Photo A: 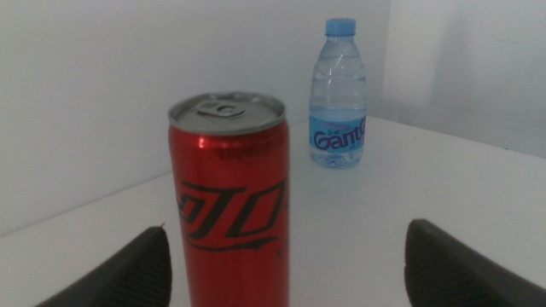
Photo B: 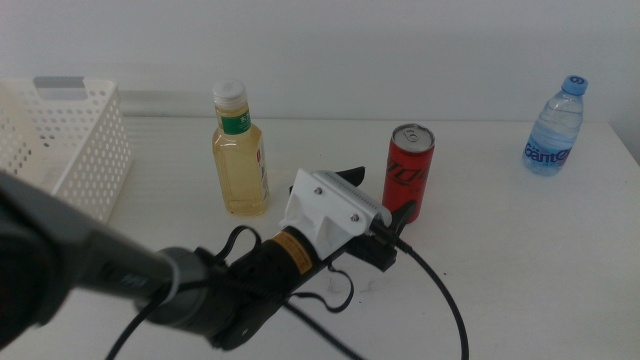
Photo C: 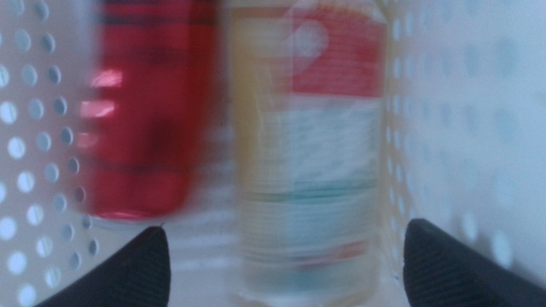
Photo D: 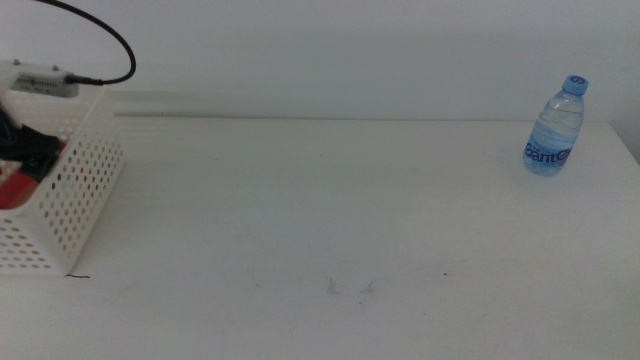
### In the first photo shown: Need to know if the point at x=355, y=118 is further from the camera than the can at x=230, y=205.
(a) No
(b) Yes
(b)

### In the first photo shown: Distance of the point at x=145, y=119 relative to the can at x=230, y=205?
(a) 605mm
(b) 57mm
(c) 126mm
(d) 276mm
(d)

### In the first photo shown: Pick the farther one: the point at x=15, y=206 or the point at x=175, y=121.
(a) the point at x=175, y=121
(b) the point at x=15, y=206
(b)

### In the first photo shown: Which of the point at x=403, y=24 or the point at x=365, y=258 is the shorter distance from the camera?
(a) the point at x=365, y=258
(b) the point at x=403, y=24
(a)

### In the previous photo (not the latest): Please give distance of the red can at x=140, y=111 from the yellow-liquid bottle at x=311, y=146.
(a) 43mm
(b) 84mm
(b)

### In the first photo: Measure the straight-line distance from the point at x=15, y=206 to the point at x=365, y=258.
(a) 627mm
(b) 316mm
(b)

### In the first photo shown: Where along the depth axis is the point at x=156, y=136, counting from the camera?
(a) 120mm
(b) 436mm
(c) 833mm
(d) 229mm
(b)

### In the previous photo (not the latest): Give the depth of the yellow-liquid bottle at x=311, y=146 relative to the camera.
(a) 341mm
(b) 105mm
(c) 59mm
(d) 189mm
(d)

